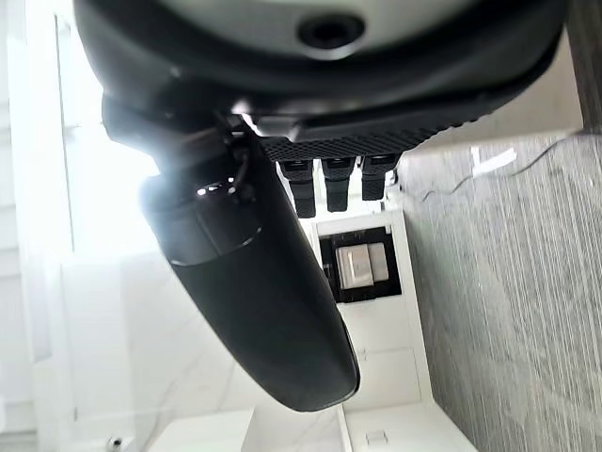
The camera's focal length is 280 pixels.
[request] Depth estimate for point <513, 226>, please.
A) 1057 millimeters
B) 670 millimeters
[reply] A
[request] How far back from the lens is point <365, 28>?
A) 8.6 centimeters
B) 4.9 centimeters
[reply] B
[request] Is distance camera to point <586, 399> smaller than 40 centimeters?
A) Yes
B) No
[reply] B
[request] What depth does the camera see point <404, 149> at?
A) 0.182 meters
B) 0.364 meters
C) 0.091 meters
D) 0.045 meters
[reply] C
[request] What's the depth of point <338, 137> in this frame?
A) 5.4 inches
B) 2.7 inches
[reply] B
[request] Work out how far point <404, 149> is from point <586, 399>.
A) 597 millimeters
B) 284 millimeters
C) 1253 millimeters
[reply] C
